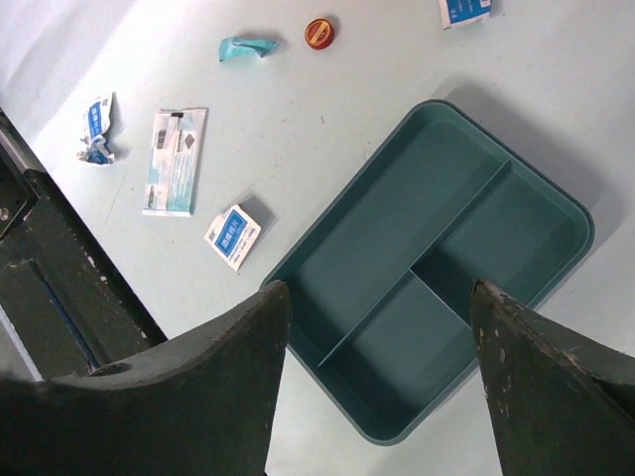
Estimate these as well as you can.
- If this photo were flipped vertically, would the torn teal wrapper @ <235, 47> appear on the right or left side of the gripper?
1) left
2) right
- 1
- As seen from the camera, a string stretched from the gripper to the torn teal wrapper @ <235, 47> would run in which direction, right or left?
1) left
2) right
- 1
